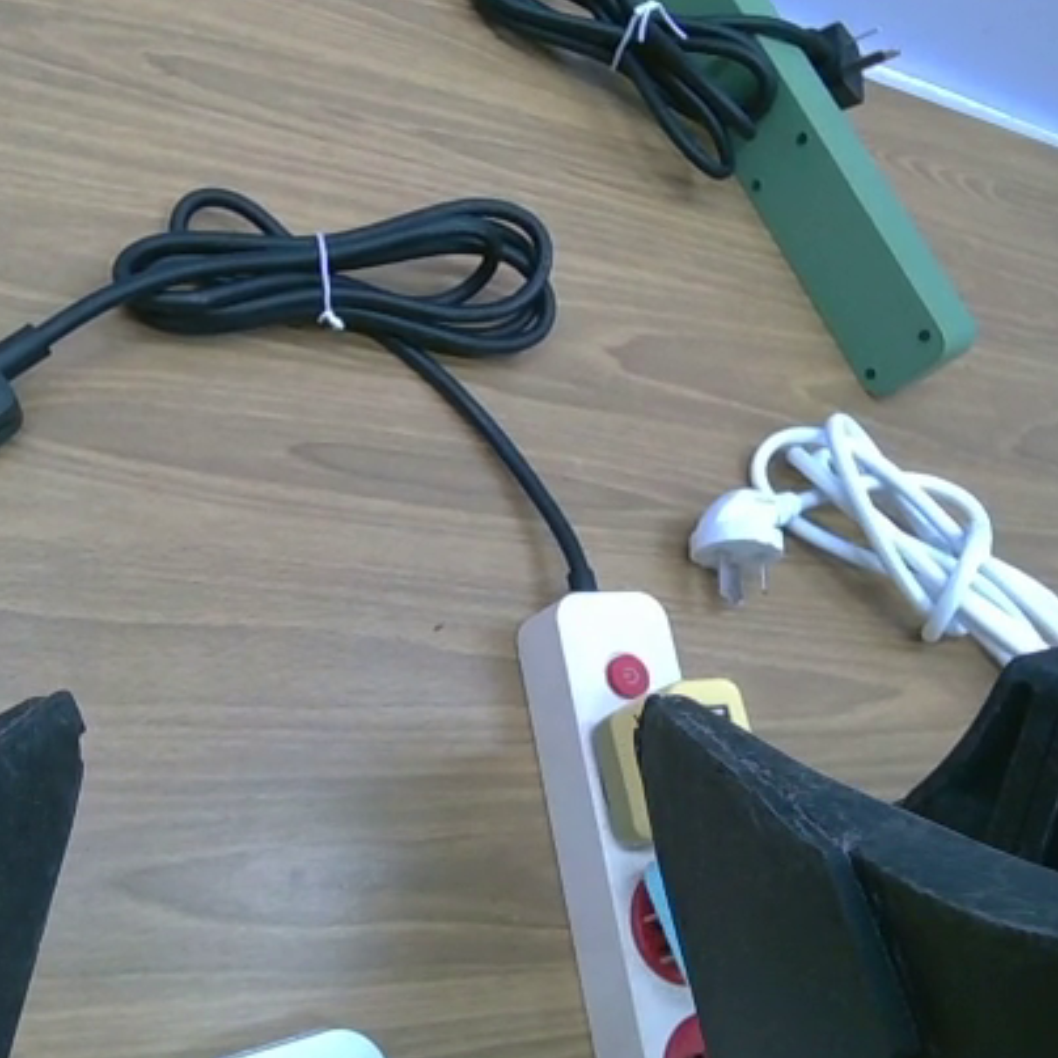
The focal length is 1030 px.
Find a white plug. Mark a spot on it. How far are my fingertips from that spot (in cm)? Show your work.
Where the fingertips would meet: at (359, 715), depth ≈ 14.9 cm
White plug: at (739, 535), depth ≈ 38.5 cm
Ahead = object depth - fingertip depth = 38.5 - 14.9 = 23.6 cm
Right of the fingertips ≈ 13.3 cm
Down from the fingertips ≈ -4.2 cm
Distance = sqrt(ahead^2 + right^2 + down^2) = sqrt(23.6^2 + 13.3^2 + (-4.2)^2) = 27.4 cm
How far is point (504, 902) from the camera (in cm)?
33.1
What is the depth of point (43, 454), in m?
0.327
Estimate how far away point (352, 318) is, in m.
0.374
